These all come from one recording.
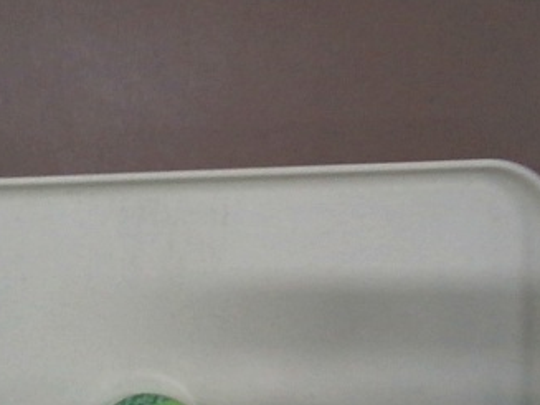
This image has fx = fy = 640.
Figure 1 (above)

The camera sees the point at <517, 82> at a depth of 11.7 in.
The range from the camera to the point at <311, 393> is 11.6 in.
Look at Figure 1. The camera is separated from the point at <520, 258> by 11.7 in.
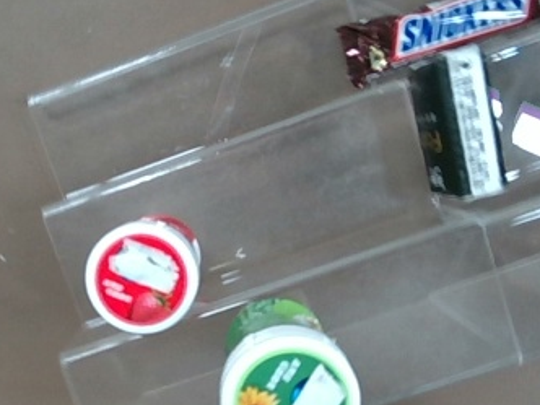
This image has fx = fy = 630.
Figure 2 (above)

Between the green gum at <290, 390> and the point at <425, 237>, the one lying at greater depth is the point at <425, 237>.
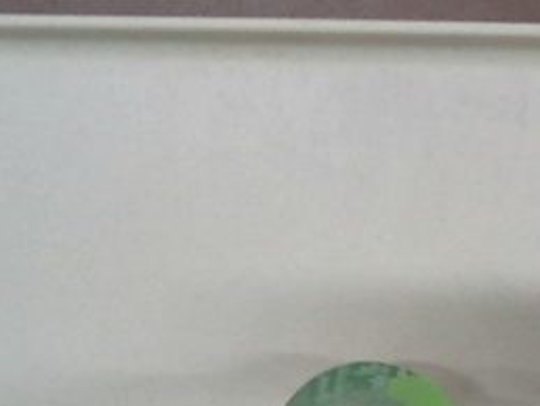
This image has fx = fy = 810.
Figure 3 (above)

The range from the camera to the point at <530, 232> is 8.6 in.
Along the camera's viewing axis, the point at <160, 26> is 9.2 in out.
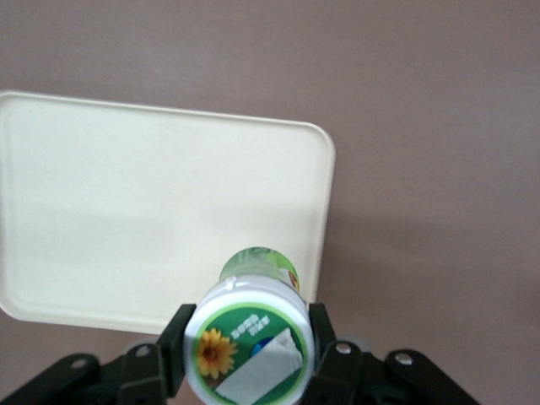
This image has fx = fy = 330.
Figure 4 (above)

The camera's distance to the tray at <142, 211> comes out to 14.8 in.
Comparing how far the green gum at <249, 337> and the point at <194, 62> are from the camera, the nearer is the green gum at <249, 337>.
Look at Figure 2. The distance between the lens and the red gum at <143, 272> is 11.7 in.
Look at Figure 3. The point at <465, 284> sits 8.8 in from the camera.
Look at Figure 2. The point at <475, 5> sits 16.9 in from the camera.
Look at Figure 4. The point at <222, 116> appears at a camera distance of 14.1 in.
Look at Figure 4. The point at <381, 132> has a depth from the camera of 14.2 in.
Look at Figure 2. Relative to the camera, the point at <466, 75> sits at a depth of 13.2 in.
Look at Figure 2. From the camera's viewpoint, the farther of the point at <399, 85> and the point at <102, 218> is the point at <102, 218>.
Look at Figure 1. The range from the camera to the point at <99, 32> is 11.5 in.
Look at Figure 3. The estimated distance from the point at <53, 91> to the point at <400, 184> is 4.0 in.
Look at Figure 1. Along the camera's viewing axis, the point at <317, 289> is 11.6 in out.
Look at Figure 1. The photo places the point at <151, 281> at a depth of 11.5 in.
